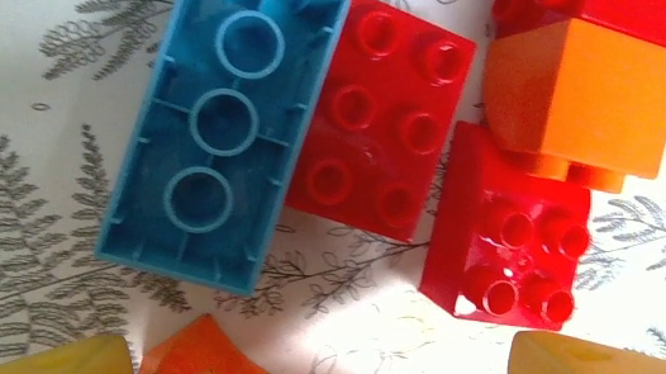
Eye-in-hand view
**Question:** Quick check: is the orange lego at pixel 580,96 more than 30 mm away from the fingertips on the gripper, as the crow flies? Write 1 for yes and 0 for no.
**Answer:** 1

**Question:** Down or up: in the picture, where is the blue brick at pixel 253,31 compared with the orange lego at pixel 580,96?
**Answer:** Up.

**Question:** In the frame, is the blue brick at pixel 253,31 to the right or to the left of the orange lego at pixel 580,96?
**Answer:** Left.

